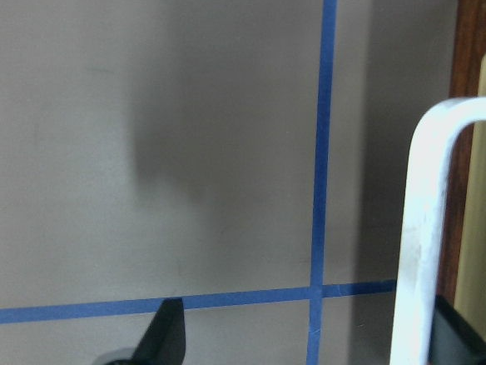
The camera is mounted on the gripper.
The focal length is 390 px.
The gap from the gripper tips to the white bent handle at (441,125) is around 3.5 inches.
